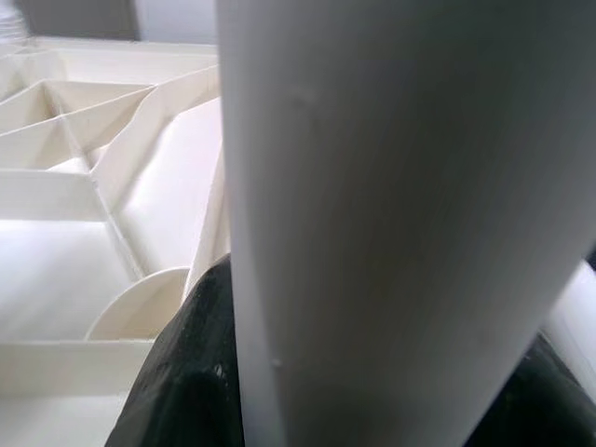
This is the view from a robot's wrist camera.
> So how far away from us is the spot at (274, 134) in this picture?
The camera is 4.9 cm from the spot at (274, 134).
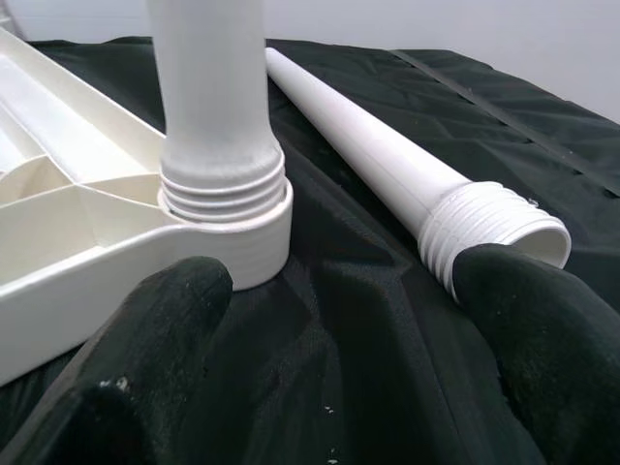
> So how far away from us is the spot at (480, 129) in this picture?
The camera is 33.0 cm from the spot at (480, 129).
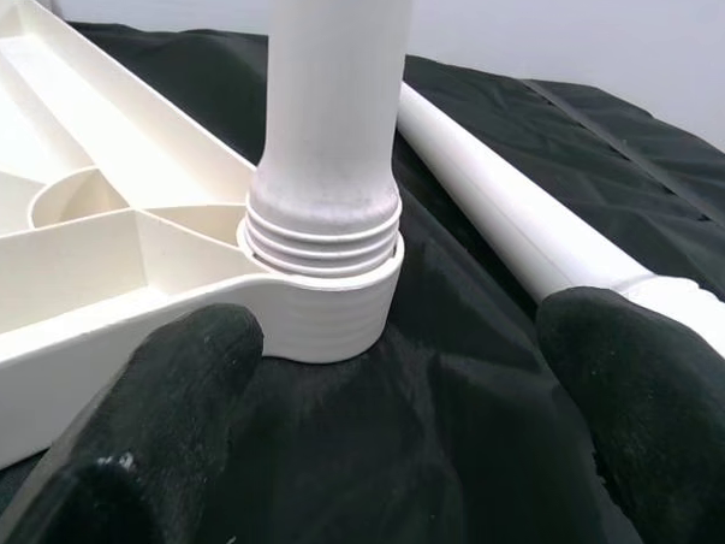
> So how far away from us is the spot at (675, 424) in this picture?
The camera is 6.5 cm from the spot at (675, 424).
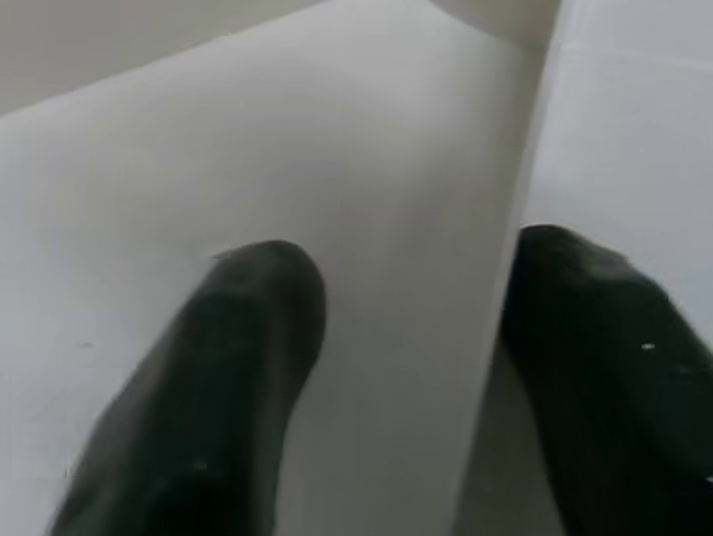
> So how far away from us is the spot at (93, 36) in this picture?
The camera is 13.1 cm from the spot at (93, 36).
